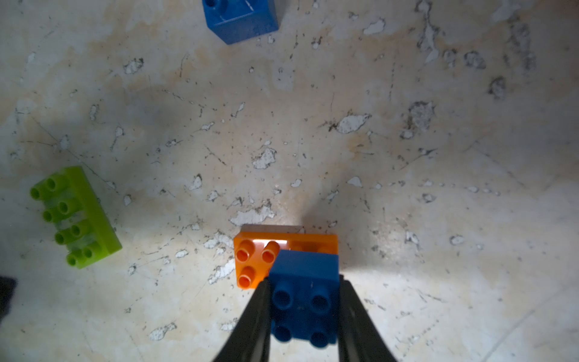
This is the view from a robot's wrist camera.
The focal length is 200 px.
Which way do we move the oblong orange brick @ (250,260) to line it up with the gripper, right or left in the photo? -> right
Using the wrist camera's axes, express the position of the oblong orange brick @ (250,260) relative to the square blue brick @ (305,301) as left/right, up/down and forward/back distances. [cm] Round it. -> left: 3 cm / up: 0 cm / forward: 4 cm
